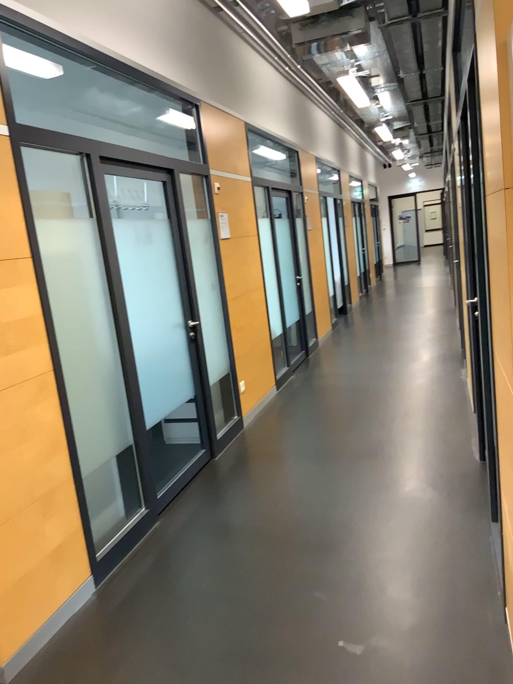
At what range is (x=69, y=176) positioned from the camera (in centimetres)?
289

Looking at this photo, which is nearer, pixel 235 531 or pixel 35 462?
pixel 35 462

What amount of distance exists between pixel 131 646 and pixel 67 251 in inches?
69.5

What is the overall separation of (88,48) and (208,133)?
5.68 ft

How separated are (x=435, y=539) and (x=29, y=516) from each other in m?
1.85

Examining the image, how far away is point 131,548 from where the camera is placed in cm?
298

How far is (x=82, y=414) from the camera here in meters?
2.79

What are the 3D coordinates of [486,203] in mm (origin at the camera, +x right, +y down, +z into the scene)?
(804, -457, 1982)

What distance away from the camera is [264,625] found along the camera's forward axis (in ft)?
7.48

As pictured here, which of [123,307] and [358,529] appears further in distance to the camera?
[123,307]

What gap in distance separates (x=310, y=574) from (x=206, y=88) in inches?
143

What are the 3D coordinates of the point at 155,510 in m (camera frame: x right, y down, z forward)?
(-0.58, 1.02, 3.32)

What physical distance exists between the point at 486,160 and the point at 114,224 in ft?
6.50

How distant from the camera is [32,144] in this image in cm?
254

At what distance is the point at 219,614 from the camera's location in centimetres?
238

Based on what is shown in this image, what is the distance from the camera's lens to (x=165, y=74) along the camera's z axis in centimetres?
377

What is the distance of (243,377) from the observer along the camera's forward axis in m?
4.82

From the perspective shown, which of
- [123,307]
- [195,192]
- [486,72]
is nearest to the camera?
[486,72]

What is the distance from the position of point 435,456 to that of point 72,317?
2402mm

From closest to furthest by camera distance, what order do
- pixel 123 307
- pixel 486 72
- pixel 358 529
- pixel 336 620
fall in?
pixel 486 72, pixel 336 620, pixel 358 529, pixel 123 307

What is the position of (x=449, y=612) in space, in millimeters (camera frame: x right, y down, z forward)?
(759, 1087, 2232)

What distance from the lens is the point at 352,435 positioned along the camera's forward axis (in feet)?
14.0

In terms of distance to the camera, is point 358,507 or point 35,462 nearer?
point 35,462
